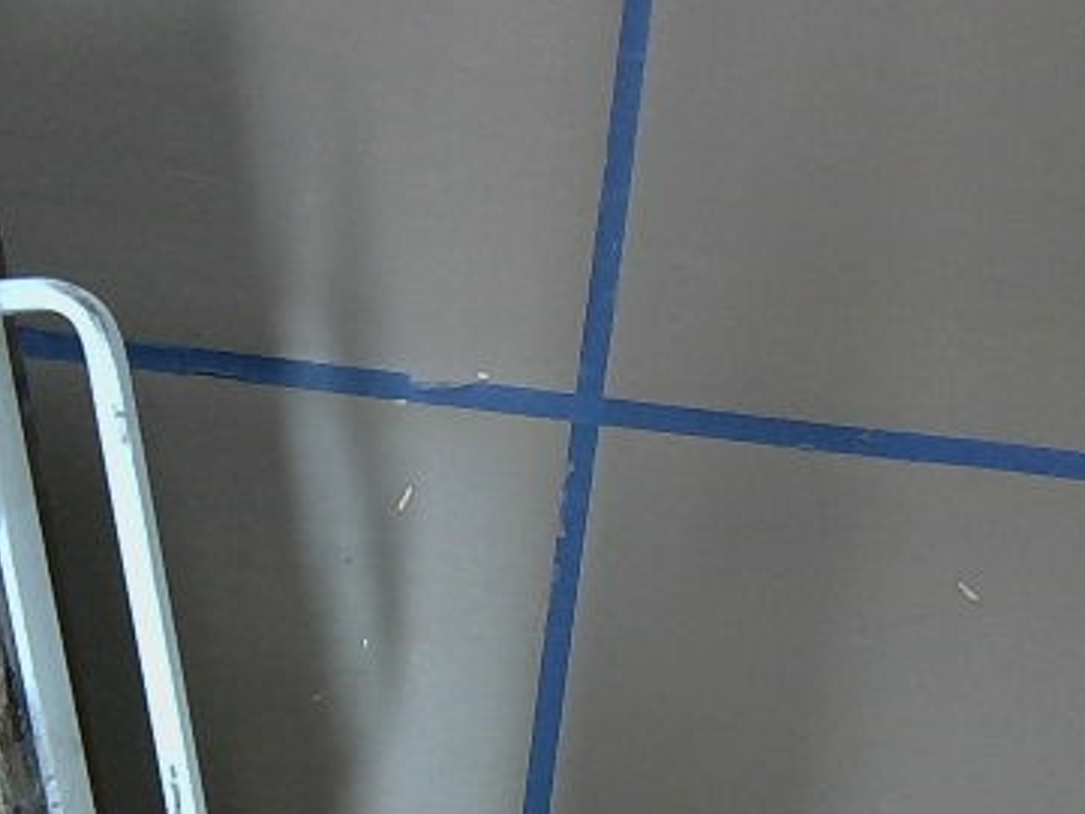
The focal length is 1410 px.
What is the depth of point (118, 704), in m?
0.505
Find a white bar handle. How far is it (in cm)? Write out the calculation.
Position in the image: (61, 770)
Opposite edges: (6, 599), (163, 570)
Span in pixels = sqrt((163 - 6)^2 + (599 - 570)^2) = 160 px
Real span ≈ 3.7 cm
Distance = focal length * real span / span in pixels = 1410 * 3.7 / 160 = 32.6 cm
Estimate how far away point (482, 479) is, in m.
0.496
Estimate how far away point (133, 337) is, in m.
0.487
